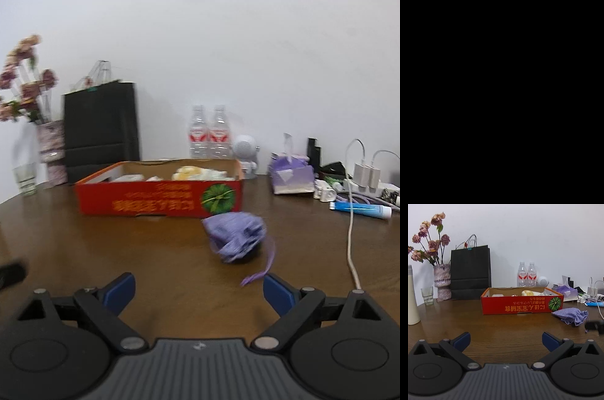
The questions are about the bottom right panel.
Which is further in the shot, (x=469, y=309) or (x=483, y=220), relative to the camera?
(x=483, y=220)

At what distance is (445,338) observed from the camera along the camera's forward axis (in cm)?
26.4

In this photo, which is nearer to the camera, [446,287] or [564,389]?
[564,389]

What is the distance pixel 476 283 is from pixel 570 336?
56.4 cm

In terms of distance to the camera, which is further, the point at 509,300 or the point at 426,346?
the point at 509,300

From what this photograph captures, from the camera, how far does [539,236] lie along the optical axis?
0.685m

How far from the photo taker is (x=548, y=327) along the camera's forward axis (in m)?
0.315

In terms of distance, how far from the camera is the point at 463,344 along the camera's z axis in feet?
0.373

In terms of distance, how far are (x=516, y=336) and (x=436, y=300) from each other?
2.186 ft

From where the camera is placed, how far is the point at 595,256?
707 millimetres

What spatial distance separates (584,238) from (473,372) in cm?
109.3

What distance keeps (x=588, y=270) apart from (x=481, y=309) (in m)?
0.910

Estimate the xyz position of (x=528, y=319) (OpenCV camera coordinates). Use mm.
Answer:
(79, 60, 378)

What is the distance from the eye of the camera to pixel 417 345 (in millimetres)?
68

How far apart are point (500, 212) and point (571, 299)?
760mm

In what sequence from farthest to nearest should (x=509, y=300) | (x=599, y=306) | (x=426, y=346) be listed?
(x=599, y=306) > (x=509, y=300) > (x=426, y=346)

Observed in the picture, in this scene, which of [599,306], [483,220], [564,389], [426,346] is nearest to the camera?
[564,389]

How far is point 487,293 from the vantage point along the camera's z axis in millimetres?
547

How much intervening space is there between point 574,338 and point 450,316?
43.3 cm

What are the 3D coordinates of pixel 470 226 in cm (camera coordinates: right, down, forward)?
(-25.9, -55.2, 65.2)

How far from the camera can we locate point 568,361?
56 mm

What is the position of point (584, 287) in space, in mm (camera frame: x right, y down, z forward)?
(673, -131, 785)

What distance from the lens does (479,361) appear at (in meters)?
0.192
